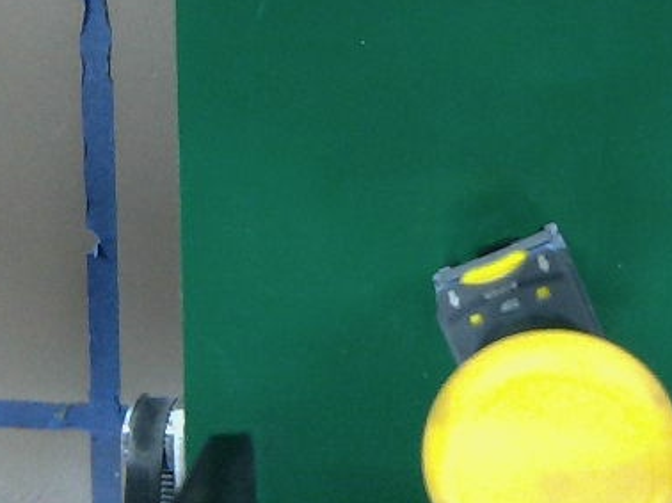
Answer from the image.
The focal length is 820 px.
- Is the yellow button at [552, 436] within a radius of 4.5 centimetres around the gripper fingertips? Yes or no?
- Yes.
